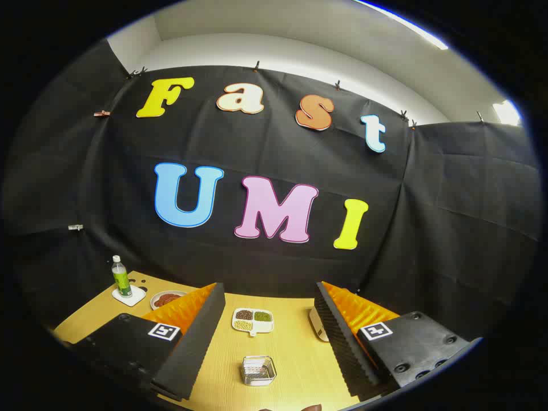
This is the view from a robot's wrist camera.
What's the range from the camera to point (159, 257) (cm)?
82.2 cm.
Locate a white divided dish with one point.
(253, 321)
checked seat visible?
no
Estimate the distance from the camera to point (184, 111). Use cm.
About 74.3 cm from the camera.
Can you tell how far the green-labelled bottle is from the camera (cm)?
51.1 cm.
